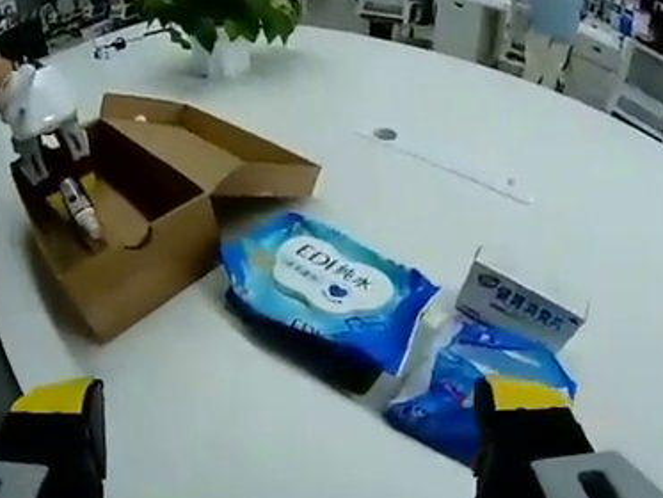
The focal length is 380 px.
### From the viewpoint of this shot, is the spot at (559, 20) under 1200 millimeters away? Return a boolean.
false

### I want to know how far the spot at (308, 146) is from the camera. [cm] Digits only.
55.2

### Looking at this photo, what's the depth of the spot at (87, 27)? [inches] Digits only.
159.8

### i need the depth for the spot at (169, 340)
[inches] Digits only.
12.2

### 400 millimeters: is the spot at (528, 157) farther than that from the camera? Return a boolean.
true

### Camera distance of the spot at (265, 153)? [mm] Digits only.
480

